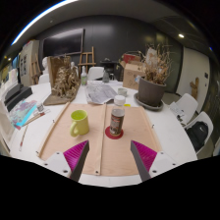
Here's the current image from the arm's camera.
Measure the yellow-green mug at (x=79, y=123) for me, longest side. I need it in cm. Leave out the unit.
11.7
In the actual world, the small white cup at (x=120, y=99) is how far from the bottle at (x=118, y=121) (cm)? Leave out the unit.
9.2
distance from camera to the tan mat at (x=98, y=137) (cm)? Leave out the unit.
36.4
Please determine how far apart the tan mat at (x=98, y=137) and the white bench at (x=175, y=135) are. I need it in cm. Leave out the unit.
45.1
